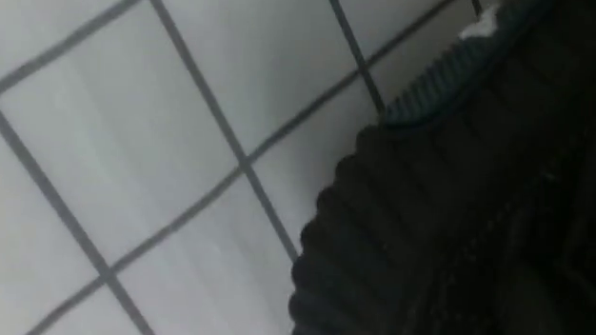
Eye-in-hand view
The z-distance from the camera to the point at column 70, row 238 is 178 millimetres.
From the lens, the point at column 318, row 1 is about 201 millimetres away.
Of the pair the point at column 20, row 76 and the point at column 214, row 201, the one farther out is the point at column 214, row 201.
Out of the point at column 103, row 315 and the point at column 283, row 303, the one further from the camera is the point at column 283, row 303.
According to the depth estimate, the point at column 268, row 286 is 213 millimetres from the camera.
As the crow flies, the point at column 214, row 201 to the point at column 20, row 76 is 55 millimetres.
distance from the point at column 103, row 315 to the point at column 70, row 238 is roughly 20 millimetres
